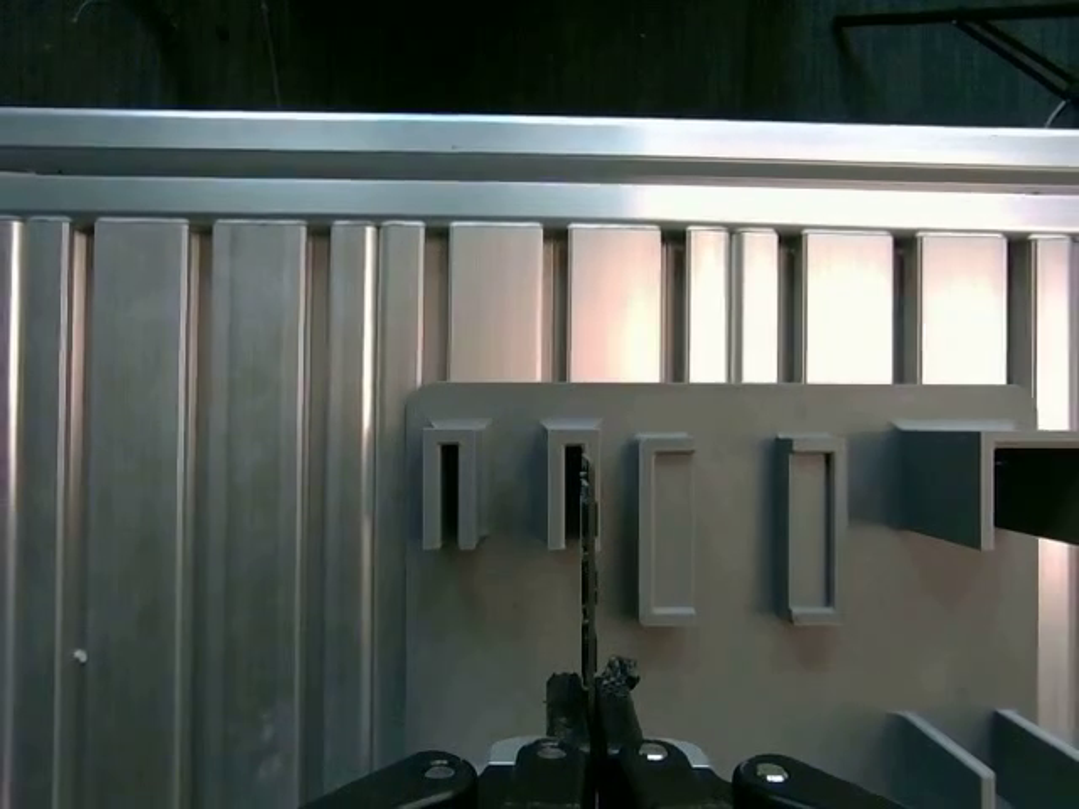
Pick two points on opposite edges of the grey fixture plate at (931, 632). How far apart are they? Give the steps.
Physical size ≈ 20.7 cm
Edge pixels: (406, 586), (1035, 590)
Size in the image = sqrt((1035 - 406)^2 + (590 - 586)^2) = 629 px
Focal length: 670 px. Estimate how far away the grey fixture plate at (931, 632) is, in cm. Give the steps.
Depth = focal length * physical size / size in the image = 670 * 20.7 / 629 = 22.0 cm
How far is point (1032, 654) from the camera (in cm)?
21.8
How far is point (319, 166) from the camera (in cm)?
22.4
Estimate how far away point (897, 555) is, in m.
0.218
